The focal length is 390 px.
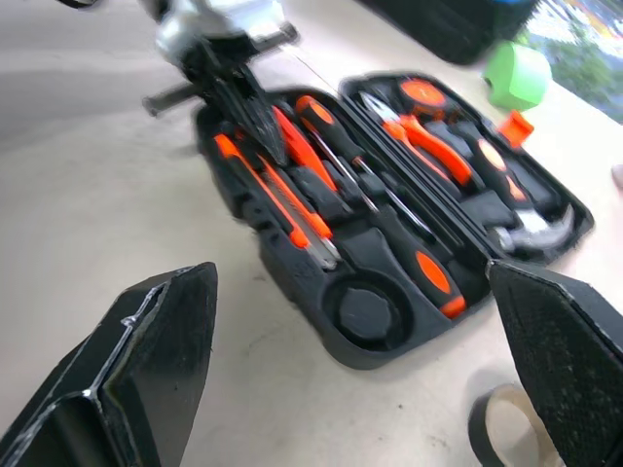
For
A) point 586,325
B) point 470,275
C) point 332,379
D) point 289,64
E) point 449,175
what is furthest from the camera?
point 289,64

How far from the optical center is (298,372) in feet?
0.730

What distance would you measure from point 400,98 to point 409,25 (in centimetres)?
21.6

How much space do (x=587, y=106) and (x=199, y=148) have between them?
55.2cm

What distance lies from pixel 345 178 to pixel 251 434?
0.612ft

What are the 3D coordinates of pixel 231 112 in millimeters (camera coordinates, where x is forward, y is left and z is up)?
(293, 57, 94)

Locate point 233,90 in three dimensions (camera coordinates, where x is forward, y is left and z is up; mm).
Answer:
(285, 54, 107)

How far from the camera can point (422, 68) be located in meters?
0.497

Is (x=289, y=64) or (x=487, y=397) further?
(x=289, y=64)

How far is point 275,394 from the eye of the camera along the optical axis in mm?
212

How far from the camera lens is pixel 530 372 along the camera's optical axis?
8.2cm

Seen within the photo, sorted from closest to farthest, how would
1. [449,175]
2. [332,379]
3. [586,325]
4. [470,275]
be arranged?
[586,325]
[332,379]
[470,275]
[449,175]

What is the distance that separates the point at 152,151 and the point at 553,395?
0.984ft

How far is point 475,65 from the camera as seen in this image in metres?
0.529

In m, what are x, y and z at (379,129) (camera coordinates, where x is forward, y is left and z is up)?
(0.335, -0.063, 0.092)

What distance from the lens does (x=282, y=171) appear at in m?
0.290

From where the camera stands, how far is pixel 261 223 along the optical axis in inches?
9.89

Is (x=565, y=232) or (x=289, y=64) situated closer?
(x=565, y=232)

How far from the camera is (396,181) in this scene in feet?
1.017

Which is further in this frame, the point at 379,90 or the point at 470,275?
the point at 379,90

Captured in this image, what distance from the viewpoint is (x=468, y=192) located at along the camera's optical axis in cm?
33.3

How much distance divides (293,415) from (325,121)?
0.230 m

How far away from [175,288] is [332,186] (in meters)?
0.228
